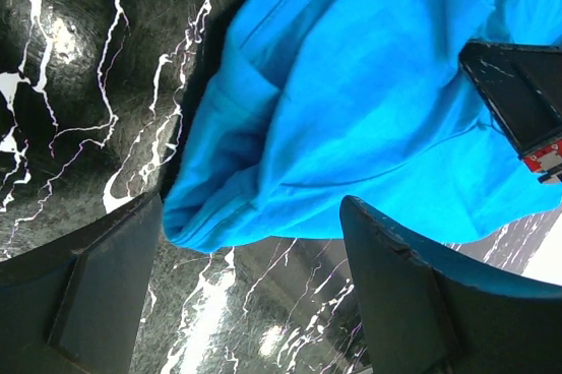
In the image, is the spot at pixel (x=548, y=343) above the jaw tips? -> No.
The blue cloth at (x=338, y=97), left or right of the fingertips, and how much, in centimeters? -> Right 4.2 cm.
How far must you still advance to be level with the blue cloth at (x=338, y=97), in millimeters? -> Approximately 63 mm.
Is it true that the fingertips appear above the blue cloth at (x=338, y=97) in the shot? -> No.
